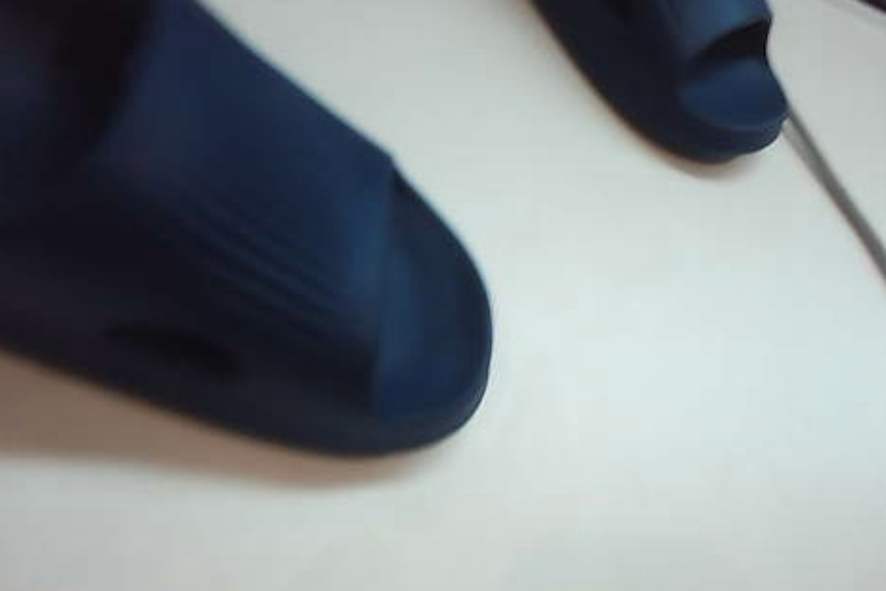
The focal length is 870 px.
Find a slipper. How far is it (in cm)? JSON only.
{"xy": [113, 197], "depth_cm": 21.1}
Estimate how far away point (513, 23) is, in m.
0.42
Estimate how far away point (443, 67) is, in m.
0.38
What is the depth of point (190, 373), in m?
0.25
